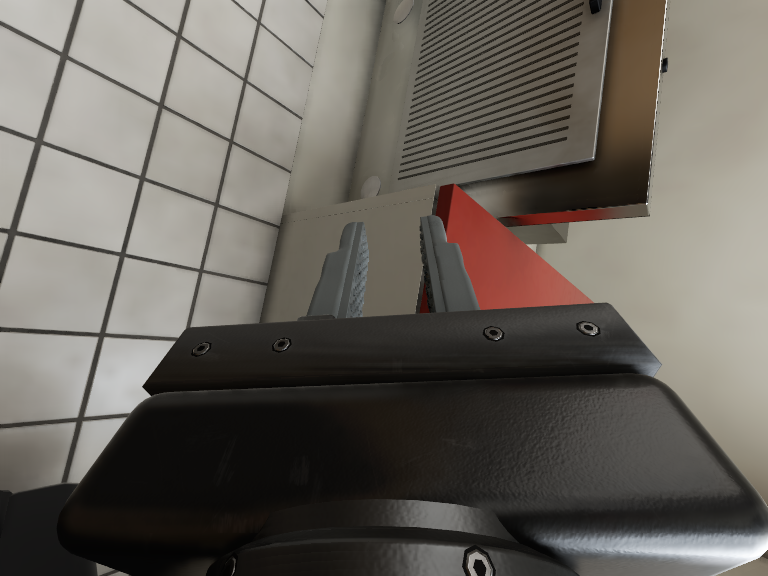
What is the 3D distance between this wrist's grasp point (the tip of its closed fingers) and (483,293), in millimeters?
246

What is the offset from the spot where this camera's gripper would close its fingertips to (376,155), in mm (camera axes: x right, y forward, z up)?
(-20, 463, 242)

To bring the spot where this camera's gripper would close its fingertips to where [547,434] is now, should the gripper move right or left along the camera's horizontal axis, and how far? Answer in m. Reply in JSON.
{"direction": "right", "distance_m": 0.022}

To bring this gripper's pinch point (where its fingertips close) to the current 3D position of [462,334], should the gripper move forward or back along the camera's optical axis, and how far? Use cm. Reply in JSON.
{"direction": "back", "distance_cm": 9.0}

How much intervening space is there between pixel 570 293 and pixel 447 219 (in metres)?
0.522

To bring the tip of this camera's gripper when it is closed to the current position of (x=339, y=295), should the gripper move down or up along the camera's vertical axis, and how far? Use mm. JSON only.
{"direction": "down", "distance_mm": 30}

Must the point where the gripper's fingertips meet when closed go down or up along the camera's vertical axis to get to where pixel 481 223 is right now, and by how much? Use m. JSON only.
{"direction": "up", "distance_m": 0.048}

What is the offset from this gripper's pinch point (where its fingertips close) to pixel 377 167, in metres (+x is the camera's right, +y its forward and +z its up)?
(-0.018, 0.454, 0.214)

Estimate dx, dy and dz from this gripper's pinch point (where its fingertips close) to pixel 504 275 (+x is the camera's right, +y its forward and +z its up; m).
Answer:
(0.159, 0.256, -0.010)

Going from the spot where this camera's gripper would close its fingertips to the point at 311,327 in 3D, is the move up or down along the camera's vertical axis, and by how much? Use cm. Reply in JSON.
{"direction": "down", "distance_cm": 3.7}

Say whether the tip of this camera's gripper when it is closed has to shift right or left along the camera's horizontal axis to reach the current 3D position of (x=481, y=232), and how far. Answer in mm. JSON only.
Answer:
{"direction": "right", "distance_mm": 110}

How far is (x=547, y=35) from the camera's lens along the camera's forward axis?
41.2 centimetres

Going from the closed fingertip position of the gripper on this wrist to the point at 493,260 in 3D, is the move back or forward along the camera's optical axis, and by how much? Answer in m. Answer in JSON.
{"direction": "forward", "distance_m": 0.228}

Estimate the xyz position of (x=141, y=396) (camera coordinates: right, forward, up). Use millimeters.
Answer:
(-331, 419, -148)

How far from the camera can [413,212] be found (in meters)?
0.340

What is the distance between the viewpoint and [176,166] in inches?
17.01

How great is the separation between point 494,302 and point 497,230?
0.093 meters

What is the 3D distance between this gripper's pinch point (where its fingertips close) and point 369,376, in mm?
107

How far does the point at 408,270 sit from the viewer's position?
33.0cm

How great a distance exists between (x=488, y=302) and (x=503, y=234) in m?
0.095
